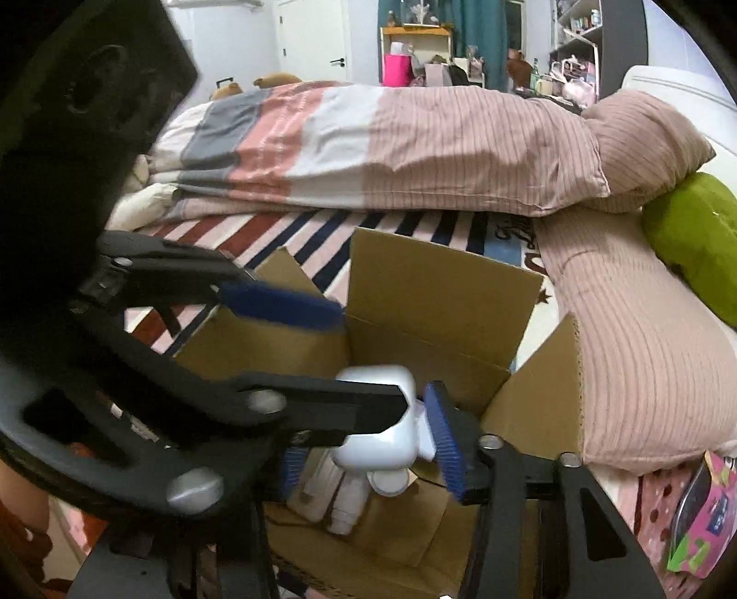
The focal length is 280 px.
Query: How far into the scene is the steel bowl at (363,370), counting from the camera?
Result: I can't spot any steel bowl.
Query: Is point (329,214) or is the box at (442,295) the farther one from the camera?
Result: Point (329,214).
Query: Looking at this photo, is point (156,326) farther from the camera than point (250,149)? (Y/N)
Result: N.
